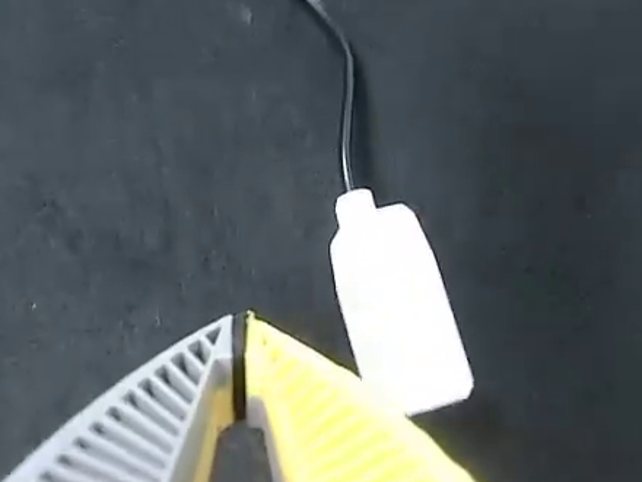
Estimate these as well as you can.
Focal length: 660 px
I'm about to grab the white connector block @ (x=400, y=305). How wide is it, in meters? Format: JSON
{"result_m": 0.026}
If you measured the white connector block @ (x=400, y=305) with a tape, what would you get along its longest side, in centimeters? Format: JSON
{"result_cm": 5.9}
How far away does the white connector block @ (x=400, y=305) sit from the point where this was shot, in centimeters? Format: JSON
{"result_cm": 16.1}
